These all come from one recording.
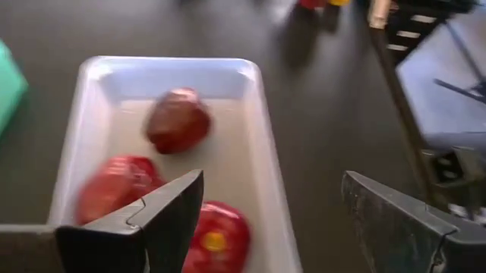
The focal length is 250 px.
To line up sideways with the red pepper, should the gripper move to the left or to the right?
Left.
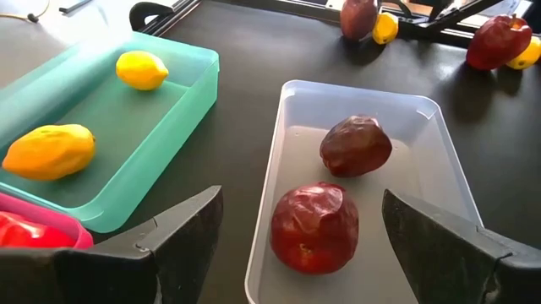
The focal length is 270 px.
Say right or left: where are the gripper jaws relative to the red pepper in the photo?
Right.
